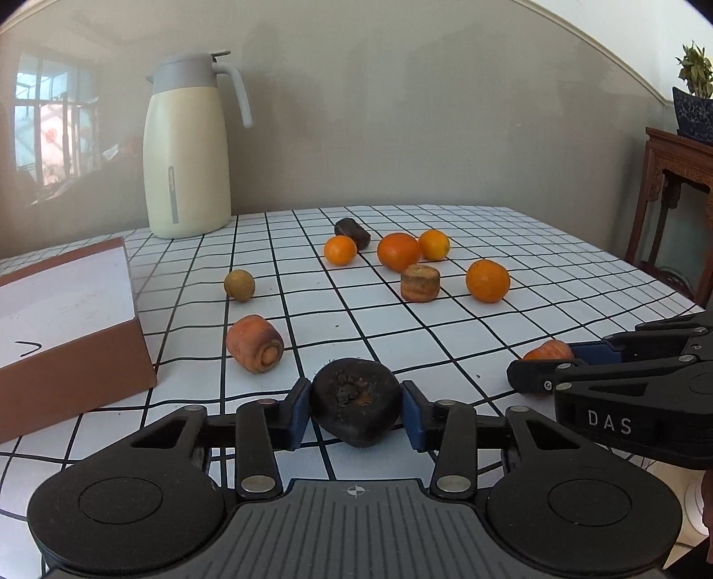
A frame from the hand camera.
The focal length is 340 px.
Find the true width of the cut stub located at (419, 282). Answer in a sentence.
A gripper closing on the cut stub located at (419, 282) needs an opening of about 3.3 centimeters.
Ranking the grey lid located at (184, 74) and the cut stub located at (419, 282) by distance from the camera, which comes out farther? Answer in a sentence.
In terms of distance to the camera, between the grey lid located at (184, 74) and the cut stub located at (419, 282) the larger belongs to the grey lid.
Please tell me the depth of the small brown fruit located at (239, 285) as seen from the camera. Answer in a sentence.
Seen from the camera, the small brown fruit located at (239, 285) lies at a depth of 25.5 centimeters.
